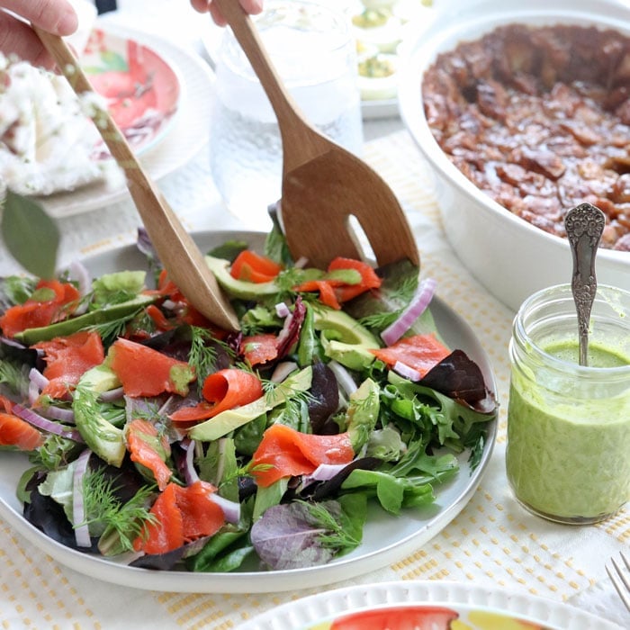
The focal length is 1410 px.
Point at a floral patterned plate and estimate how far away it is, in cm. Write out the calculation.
Position in the image: (132, 87)
Opposite edges: (100, 29), (160, 139)
Apparent size = √((160 - 100)² + (139 - 29)²) = 125 px
Physical size ≈ 11.0 cm
Distance = focal length · physical size / apparent size = 1410 · 11.0 / 125 = 124.1 cm
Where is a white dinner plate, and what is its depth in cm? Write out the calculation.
Position in the image: (169, 145)
Opposite edges: (61, 217), (202, 58)
Apparent size = √((202 - 61)² + (217 - 58)²) = 213 px
Physical size ≈ 17.8 cm
Distance = focal length · physical size / apparent size = 1410 · 17.8 / 213 = 117.8 cm
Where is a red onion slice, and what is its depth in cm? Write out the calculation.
Position in the image: (80, 501)
Opposite edges: (80, 454), (80, 546)
Apparent size = 546 - 454 = 92 px
Physical size ≈ 5.3 cm
Distance = focal length · physical size / apparent size = 1410 · 5.3 / 92 = 81.2 cm
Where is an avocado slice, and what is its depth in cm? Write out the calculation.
Position in the image: (85, 320)
Opposite edges: (18, 340), (155, 299)
Apparent size = √((155 - 18)² + (340 - 299)²) = 143 px
Physical size ≈ 9.5 cm
Distance = focal length · physical size / apparent size = 1410 · 9.5 / 143 = 93.7 cm
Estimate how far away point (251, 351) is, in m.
0.905
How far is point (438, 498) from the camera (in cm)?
84.5
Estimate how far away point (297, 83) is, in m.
1.034
